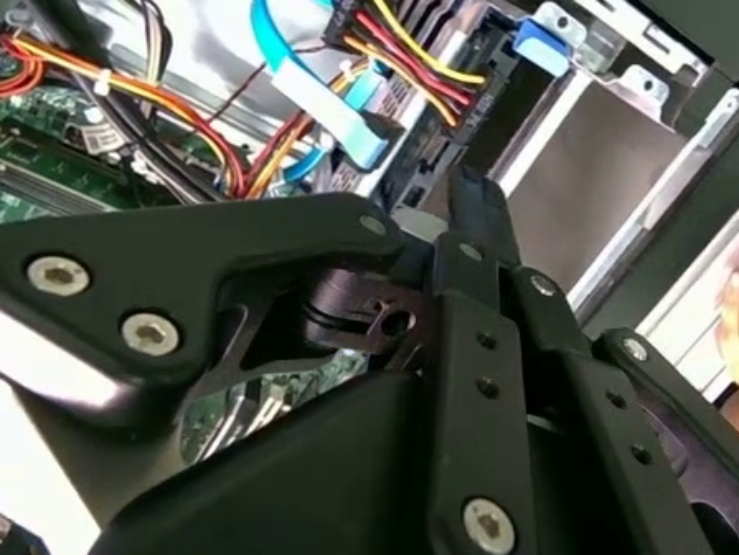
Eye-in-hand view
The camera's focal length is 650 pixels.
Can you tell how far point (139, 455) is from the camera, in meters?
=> 0.074 meters
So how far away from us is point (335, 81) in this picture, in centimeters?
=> 27.4 centimeters
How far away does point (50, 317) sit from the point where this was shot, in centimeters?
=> 7.0 centimeters
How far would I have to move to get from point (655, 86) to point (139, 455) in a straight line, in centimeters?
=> 18.1 centimeters
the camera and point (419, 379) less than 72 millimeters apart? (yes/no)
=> no
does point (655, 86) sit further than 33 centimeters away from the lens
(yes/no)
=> no
